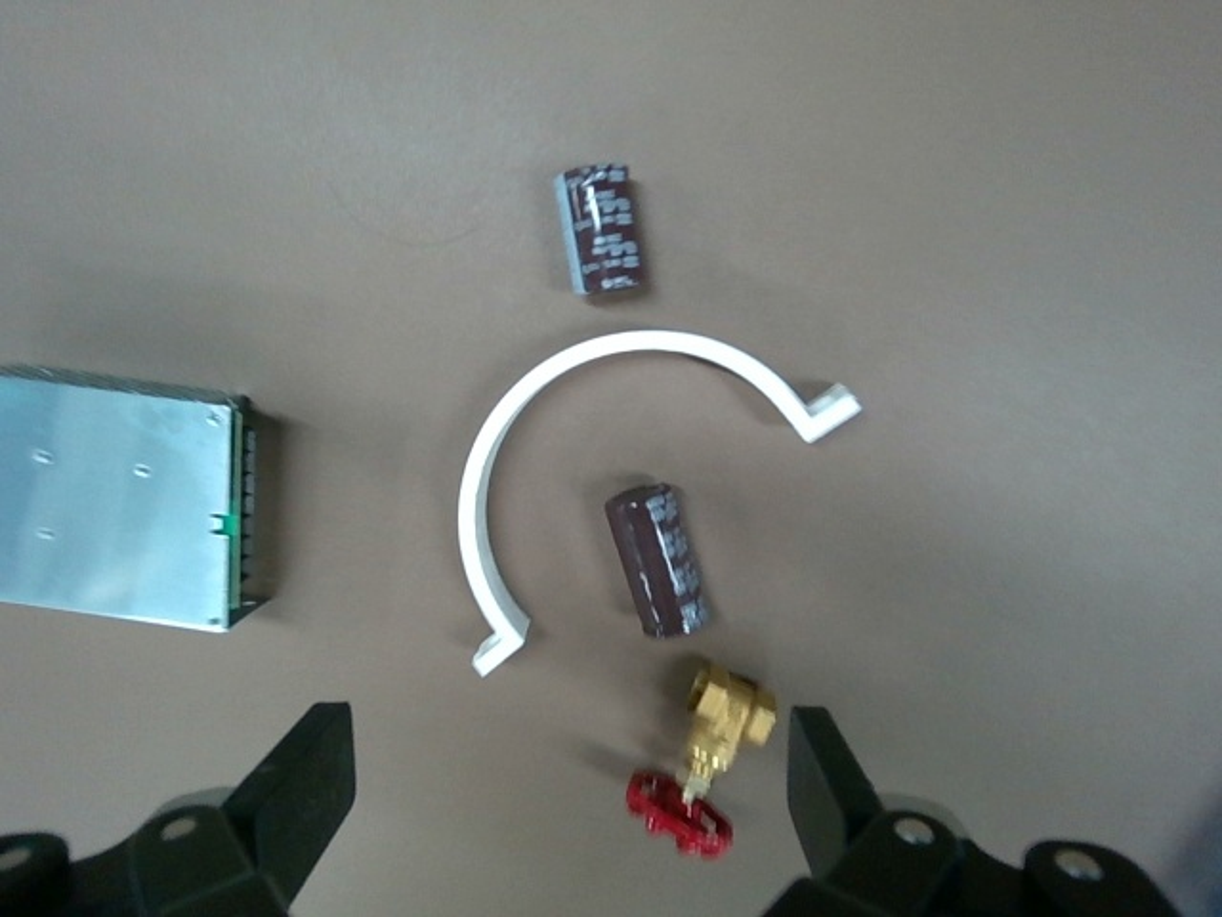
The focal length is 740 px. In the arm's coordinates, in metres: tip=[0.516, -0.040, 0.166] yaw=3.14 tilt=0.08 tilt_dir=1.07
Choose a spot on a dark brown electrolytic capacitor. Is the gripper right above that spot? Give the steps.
Dark brown electrolytic capacitor: at (642, 514)
Spot straight below the gripper: (609, 543)
Offset right in the picture ≈ 0.015 m
Offset up in the picture ≈ 0.019 m
Picture right, in the arm's axes = (cos(yaw), sin(yaw)) = (cos(3.14), sin(3.14)) = (-1.000, 0.002)
Picture up, in the arm's axes = (-sin(yaw), cos(yaw)) = (-0.002, -1.000)
Move = offset right * picture right + offset up * picture up = 0.015 * (-1.000, 0.002) + 0.019 * (-0.002, -1.000) = (-0.015, -0.019) m
Target = tip + move = (0.516, -0.040) + (-0.015, -0.019) = (0.501, -0.059) m
Length of the move = sqrt((-0.015)^2 + (-0.019)^2) = 0.024 m
Lined up (within 0.02 m)? 0.024 >= 0.02, so no
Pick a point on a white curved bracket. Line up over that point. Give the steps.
White curved bracket: at (816, 419)
Spot straight below the gripper: (609, 543)
Offset right in the picture ≈ 0.086 m
Offset up in the picture ≈ 0.057 m
Picture right, in the arm's axes = (cos(yaw), sin(yaw)) = (cos(3.14), sin(3.14)) = (-1.000, 0.002)
Picture up, in the arm's axes = (-sin(yaw), cos(yaw)) = (-0.002, -1.000)
Move = offset right * picture right + offset up * picture up = 0.086 * (-1.000, 0.002) + 0.057 * (-0.002, -1.000) = (-0.086, -0.057) m
Target = tip + move = (0.516, -0.040) + (-0.086, -0.057) = (0.430, -0.097) m
Length of the move = sqrt((-0.086)^2 + (-0.057)^2) = 0.103 m
Lined up before the move (within 0.02 m)? 0.103 >= 0.02, so no
